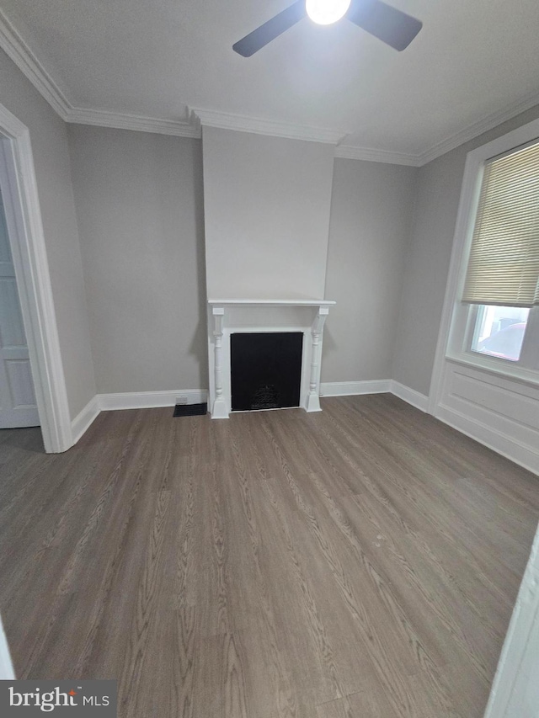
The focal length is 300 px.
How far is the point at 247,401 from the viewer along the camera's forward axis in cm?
312

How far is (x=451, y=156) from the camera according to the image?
9.30 feet

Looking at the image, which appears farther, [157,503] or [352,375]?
[352,375]

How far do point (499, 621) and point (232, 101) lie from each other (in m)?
3.51

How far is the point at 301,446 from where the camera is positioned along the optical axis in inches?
97.9

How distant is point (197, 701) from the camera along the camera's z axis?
980 mm

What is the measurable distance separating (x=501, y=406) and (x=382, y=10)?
2.63 m

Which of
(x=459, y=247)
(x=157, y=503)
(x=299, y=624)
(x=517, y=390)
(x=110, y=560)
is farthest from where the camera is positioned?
(x=459, y=247)

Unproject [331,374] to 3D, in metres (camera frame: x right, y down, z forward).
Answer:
(0.74, 0.18, 3.56)

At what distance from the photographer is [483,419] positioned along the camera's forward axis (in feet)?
8.55

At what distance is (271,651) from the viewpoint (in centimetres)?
112

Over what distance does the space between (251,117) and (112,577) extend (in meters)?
3.31

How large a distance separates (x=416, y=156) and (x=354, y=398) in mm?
2706

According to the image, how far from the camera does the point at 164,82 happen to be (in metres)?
2.09

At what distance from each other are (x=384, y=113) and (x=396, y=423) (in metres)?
2.71

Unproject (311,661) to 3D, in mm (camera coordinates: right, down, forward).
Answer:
(154, 1116, 1095)

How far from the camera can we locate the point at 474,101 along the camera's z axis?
2227 millimetres

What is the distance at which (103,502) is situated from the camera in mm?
1815

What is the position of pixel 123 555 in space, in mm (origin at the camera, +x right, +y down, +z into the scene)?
(-732, 983, 1486)

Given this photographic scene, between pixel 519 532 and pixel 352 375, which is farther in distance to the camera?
pixel 352 375

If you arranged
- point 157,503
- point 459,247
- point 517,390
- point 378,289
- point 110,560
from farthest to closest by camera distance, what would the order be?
point 378,289
point 459,247
point 517,390
point 157,503
point 110,560

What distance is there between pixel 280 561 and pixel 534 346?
237 centimetres

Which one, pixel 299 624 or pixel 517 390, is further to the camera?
pixel 517 390
